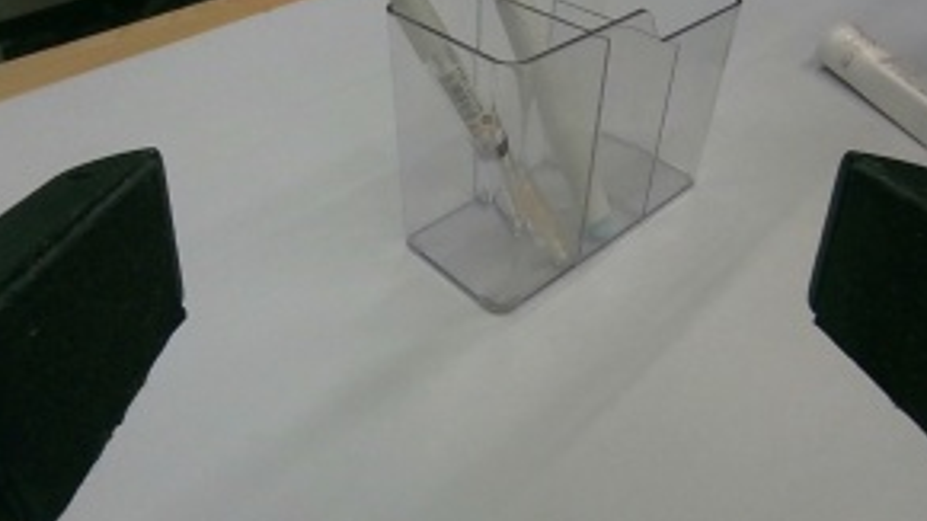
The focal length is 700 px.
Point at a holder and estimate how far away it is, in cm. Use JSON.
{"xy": [602, 103], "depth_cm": 22.5}
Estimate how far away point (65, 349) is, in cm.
6.4
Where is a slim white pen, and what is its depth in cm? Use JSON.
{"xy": [560, 100], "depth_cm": 20.8}
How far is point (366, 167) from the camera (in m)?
0.33
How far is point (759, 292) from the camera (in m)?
0.26
